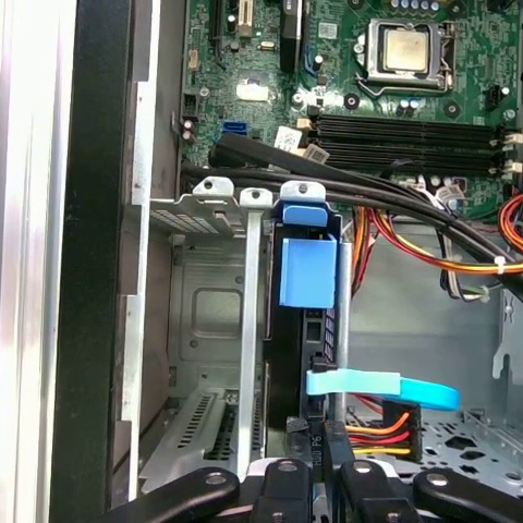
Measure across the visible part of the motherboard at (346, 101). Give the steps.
Physical span ≈ 24.4 cm
Edge pixels: (184, 96), (516, 108)
Span in pixels = √((516 - 184)² + (108 - 96)²) = 332 px
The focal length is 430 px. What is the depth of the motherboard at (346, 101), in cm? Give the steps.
Depth = focal length · physical span / span in pixels = 430 · 24.4 / 332 = 31.6 cm
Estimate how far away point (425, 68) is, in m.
0.31
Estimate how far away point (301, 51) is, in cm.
28.9
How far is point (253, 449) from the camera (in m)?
0.17
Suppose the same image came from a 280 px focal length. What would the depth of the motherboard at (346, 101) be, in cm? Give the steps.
Depth = focal length · physical span / span in pixels = 280 · 24.4 / 332 = 20.6 cm
